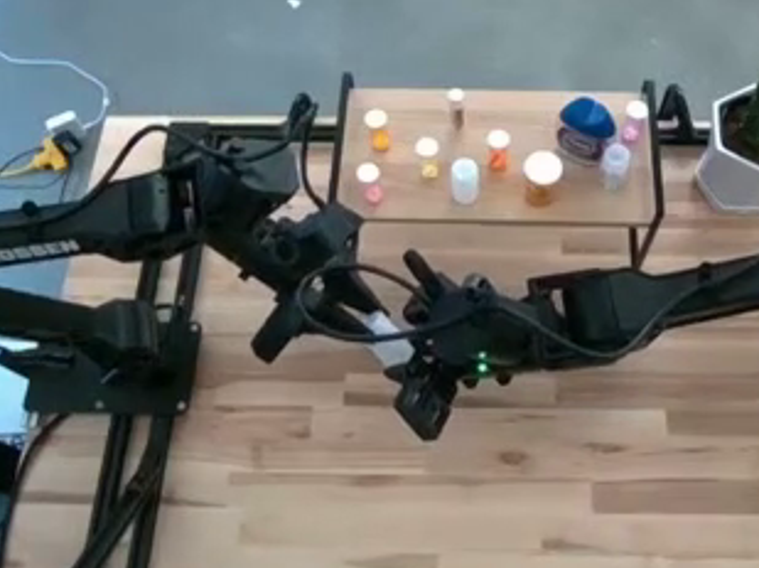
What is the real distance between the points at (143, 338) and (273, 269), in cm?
26.4
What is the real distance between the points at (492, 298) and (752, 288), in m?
0.216
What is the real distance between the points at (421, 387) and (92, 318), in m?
0.419
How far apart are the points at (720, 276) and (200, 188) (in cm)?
46.8
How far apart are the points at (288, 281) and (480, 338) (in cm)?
22.7
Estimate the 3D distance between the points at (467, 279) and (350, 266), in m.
0.121
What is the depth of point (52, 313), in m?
0.835
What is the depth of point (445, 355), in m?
0.735
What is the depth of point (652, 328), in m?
0.651
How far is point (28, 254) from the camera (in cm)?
68.8
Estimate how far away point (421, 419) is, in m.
0.706
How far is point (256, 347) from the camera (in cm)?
72.1
